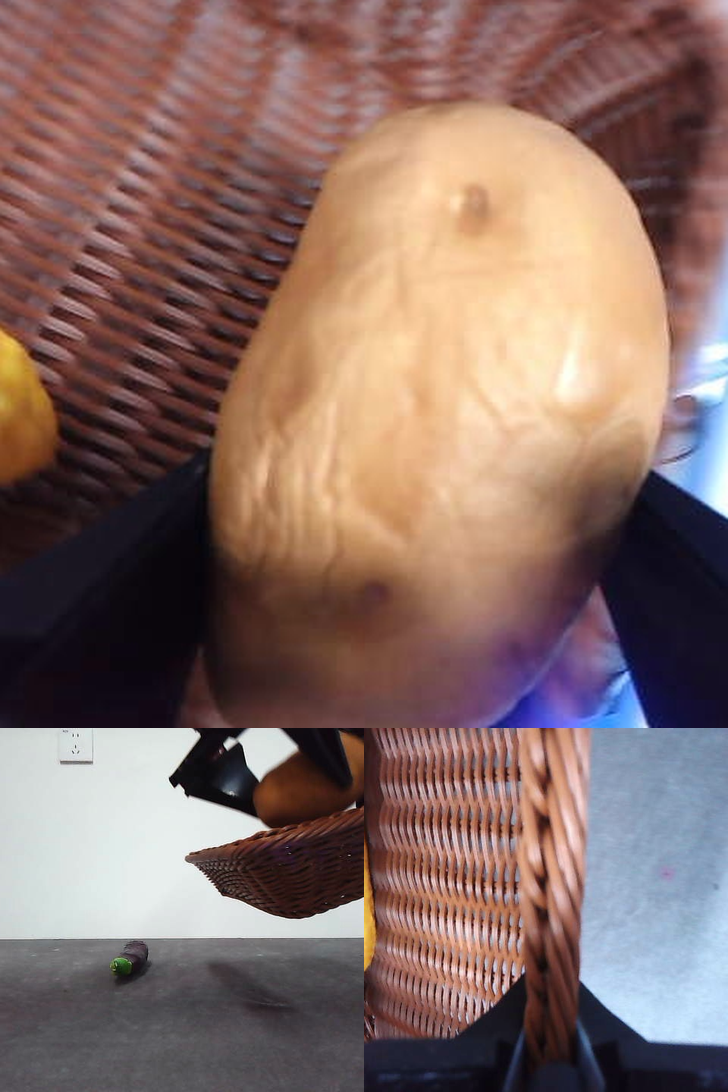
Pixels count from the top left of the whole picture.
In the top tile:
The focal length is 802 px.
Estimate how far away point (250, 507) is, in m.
0.088
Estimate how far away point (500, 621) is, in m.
0.089
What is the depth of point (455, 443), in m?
0.083
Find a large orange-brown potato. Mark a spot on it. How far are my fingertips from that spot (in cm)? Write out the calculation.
Where the fingertips would meet: pixel (406, 466), depth ≈ 13.3 cm
Large orange-brown potato: pixel (446, 409), depth ≈ 8.3 cm
Ahead = object depth - fingertip depth = 8.3 - 13.3 = -5.0 cm
Right of the fingertips ≈ 0.4 cm
Down from the fingertips ≈ -1.6 cm
Total distance = √(ahead² + right² + down²) = √((-5.0)² + 0.4² + (-1.6)²) = 5.3 cm
